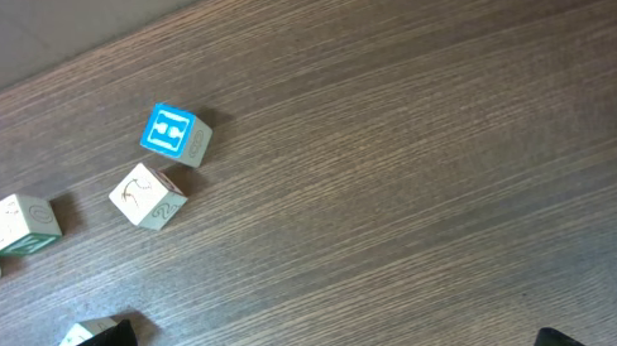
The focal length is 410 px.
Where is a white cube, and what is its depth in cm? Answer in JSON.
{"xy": [148, 197], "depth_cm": 25.9}
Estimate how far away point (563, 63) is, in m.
0.279
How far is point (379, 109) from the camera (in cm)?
28.6
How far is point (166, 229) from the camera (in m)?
0.287
